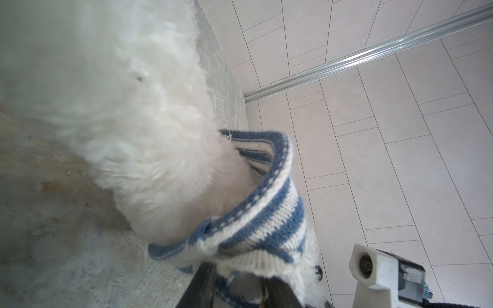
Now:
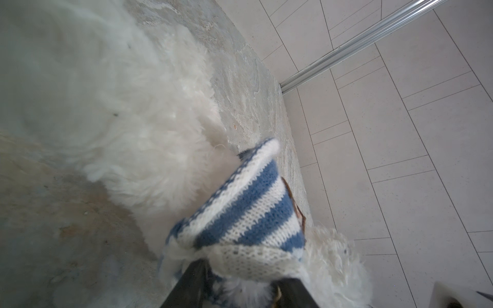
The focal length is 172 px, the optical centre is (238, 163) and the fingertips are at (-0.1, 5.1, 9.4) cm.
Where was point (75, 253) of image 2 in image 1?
[56, 210]
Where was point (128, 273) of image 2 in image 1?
[106, 238]
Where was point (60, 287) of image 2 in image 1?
[40, 241]
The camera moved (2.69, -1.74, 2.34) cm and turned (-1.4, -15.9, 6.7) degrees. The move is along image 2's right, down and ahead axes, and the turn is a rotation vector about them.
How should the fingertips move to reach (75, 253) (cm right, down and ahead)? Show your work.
In image 1: (56, 210)
Lens distortion: small
With the camera's turn undone = (56, 210) rotated by (1.4, 15.9, -6.7) degrees = (141, 211)
Disparity in x = 141 - 75 = 66 px
Pixels from centre = 141 - 238 = -97 px
Depth = (focal length · move right - pixels from centre · move ahead) / disparity = (172 · 2.69 - (-97) · 2.34) / 66 = (462.68 - (-226.98)) / 66 = 689.66 / 66 = 10.4 cm
Right of the camera ≈ -9.8 cm
Down from the camera ≈ 5.1 cm
From the fingertips = (right, down, depth) - fingertips = (-9.8, 5.1, 10.4) - (-0.1, 5.1, 9.4) = (-9.7, 0.0, 1.0) cm
If I closed now, would that point be between the fingertips? no
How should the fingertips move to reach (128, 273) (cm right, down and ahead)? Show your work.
In image 1: (106, 238)
Lens distortion: small
With the camera's turn undone = (106, 238) rotated by (1.4, 15.9, -6.7) degrees = (178, 233)
Disparity in x = 178 - 128 = 50 px
Pixels from centre = 178 - 238 = -60 px
Depth = (focal length · move right - pixels from centre · move ahead) / disparity = (172 · 2.69 - (-60) · 2.34) / 50 = (462.68 - (-140.4)) / 50 = 603.08 / 50 = 12.1 cm
Right of the camera ≈ -7.7 cm
Down from the camera ≈ 7.2 cm
From the fingertips = (right, down, depth) - fingertips = (-7.7, 7.2, 12.1) - (-0.1, 5.1, 9.4) = (-7.6, 2.1, 2.7) cm
If I closed now, would that point be between the fingertips? no
